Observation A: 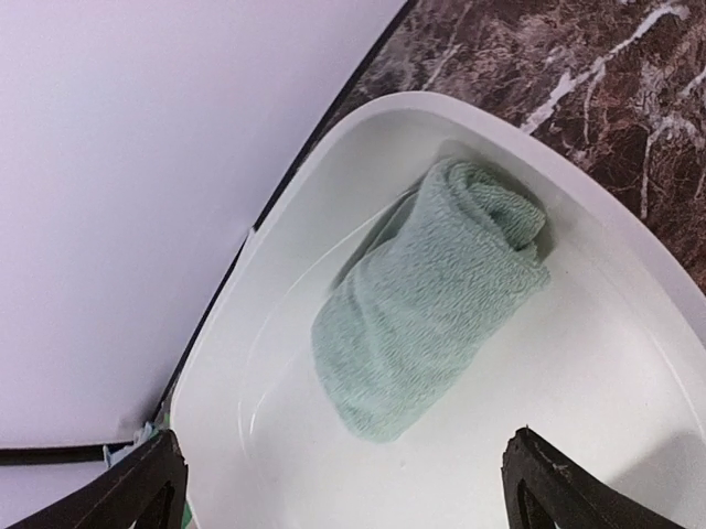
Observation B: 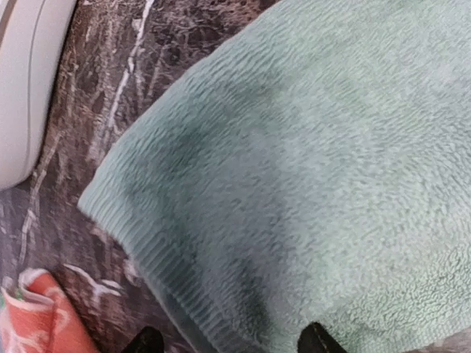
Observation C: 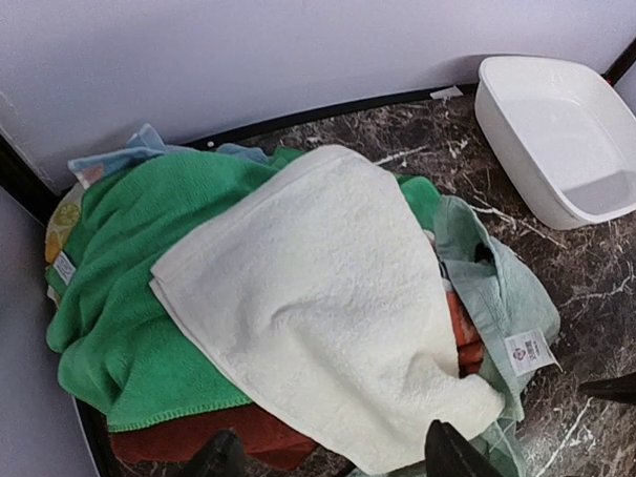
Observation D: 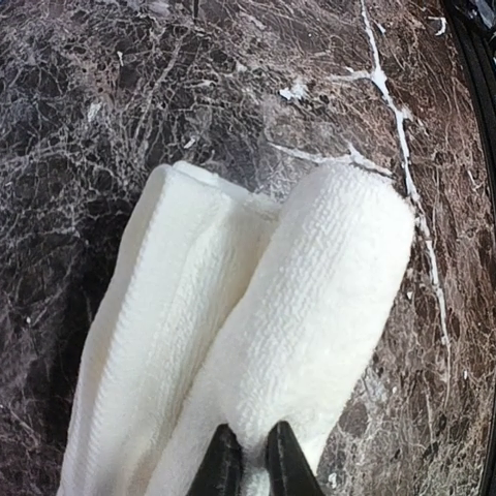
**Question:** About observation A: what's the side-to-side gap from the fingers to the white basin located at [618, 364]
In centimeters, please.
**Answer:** Should be 12.5cm right.

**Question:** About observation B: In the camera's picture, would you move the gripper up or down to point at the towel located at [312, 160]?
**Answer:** Up from the camera's view.

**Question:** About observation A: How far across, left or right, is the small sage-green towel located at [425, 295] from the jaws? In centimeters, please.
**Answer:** 3.4cm right to line up with the small sage-green towel located at [425, 295].

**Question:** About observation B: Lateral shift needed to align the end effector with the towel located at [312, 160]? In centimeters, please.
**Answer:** Approximately 2.9cm right.

